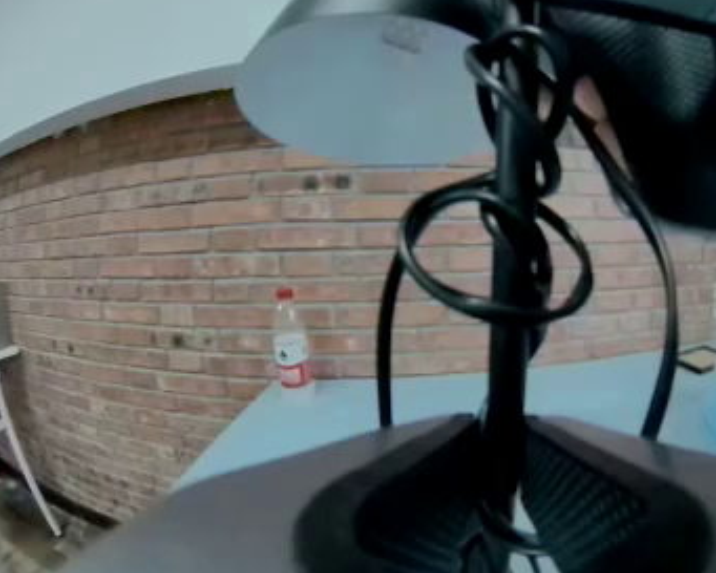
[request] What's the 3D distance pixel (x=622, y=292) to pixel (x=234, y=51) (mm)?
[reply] about 1021 millimeters
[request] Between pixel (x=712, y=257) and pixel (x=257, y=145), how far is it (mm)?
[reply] about 1230 millimeters
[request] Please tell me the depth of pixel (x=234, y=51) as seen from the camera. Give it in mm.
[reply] about 572 millimeters
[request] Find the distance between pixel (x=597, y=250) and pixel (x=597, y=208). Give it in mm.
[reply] about 103 millimeters
